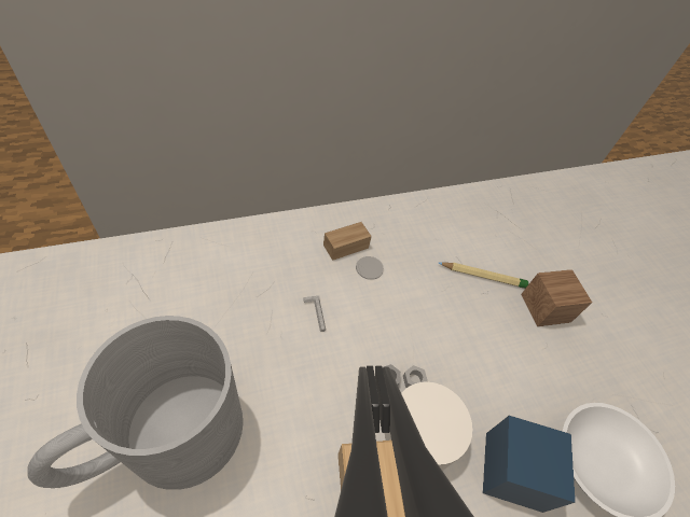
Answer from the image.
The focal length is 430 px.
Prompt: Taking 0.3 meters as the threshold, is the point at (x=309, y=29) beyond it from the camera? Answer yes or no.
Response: Yes.

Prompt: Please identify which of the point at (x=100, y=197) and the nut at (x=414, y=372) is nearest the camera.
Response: nut at (x=414, y=372)

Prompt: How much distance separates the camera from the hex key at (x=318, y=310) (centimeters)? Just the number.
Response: 36.4

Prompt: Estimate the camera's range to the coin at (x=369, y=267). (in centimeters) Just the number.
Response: 40.1

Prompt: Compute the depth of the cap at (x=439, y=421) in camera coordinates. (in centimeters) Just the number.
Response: 29.1

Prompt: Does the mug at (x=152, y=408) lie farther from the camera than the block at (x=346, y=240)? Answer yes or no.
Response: No.

